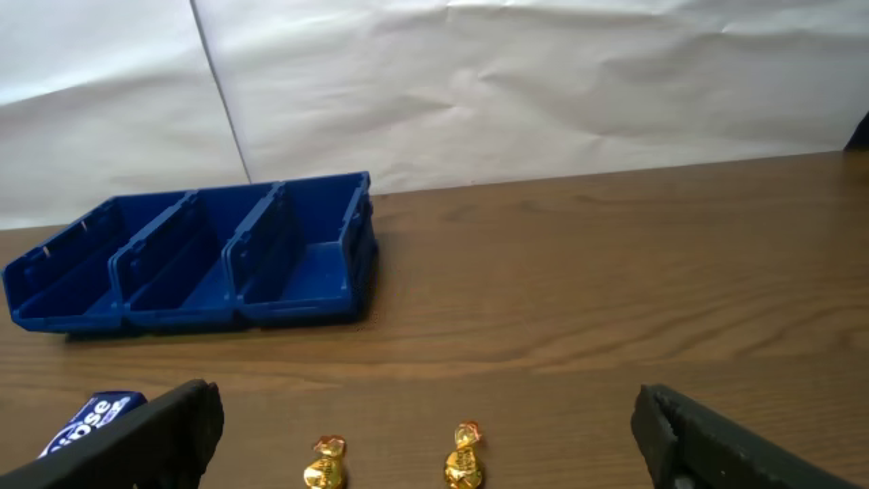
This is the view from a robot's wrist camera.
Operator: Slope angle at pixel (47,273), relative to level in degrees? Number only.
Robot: 86
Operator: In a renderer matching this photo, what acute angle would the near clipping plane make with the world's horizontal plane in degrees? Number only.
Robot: 60
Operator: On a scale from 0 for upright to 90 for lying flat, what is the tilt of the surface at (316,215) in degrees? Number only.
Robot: 4
